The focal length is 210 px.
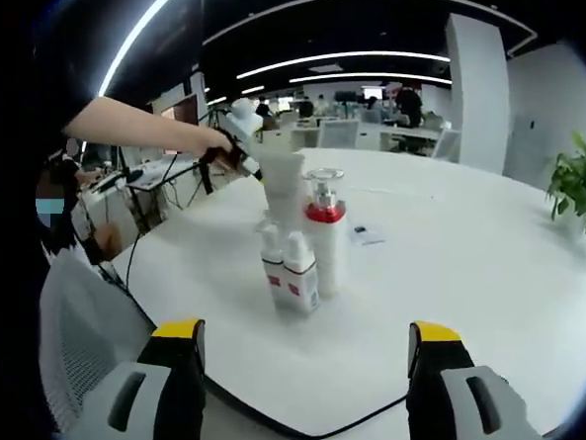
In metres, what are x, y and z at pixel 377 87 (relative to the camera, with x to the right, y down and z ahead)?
(2.004, -3.216, 3.972)

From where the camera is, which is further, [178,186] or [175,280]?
[178,186]

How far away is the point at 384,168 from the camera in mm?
762

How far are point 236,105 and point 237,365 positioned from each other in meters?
0.41

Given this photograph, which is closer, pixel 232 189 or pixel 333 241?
pixel 333 241

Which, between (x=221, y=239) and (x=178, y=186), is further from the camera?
(x=178, y=186)

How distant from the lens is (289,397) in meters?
0.15

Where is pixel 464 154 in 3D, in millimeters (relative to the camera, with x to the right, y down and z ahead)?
(2211, -874, 1916)

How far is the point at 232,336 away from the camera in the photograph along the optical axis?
229 mm

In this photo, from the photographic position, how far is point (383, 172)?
0.71 meters

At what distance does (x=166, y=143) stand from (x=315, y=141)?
8.008ft

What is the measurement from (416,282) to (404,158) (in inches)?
32.59

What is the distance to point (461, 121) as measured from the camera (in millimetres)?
1754

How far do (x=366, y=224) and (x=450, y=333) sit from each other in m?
0.36

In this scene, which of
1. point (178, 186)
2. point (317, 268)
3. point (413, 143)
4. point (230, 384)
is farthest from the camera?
point (413, 143)

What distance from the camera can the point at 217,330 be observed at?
237 millimetres

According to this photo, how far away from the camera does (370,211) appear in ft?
1.54

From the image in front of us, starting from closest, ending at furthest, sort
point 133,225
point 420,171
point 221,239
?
point 221,239, point 420,171, point 133,225

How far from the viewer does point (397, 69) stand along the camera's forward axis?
3.56 metres

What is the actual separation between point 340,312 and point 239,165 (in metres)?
0.31

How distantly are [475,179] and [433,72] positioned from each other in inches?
197.74

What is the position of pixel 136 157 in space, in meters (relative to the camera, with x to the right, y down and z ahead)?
(-3.198, -1.295, 3.237)

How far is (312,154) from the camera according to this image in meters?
1.07
